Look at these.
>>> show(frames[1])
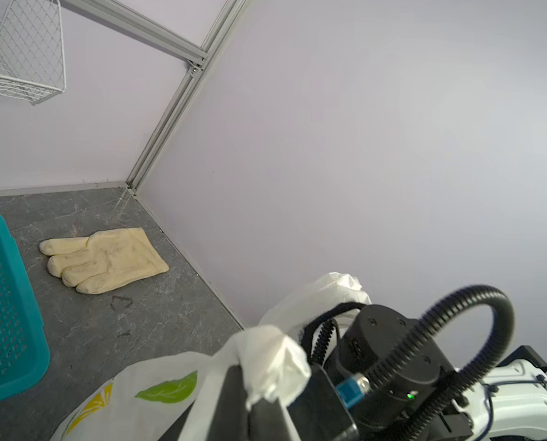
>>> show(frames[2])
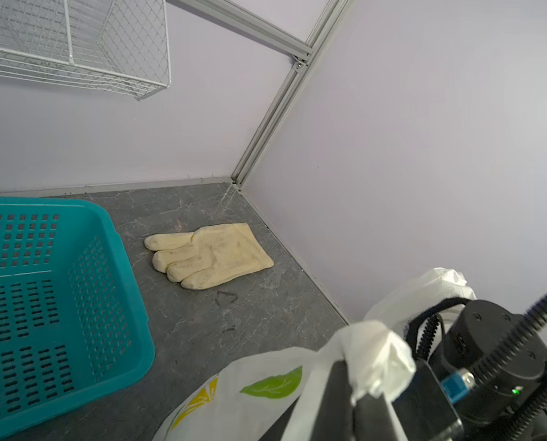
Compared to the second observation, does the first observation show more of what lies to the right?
Yes.

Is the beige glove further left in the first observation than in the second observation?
Yes.

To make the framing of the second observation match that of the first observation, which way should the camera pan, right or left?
Right.

